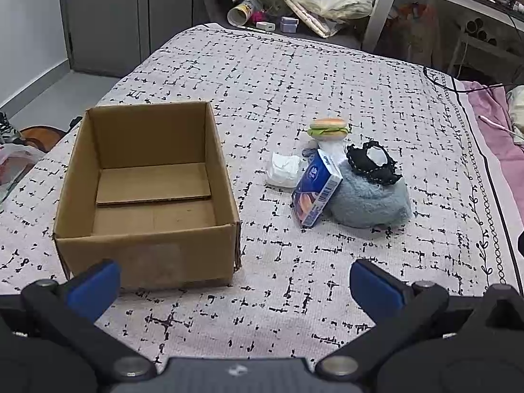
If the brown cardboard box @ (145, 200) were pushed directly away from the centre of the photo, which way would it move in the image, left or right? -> left
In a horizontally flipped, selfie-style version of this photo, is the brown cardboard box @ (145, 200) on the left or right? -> right
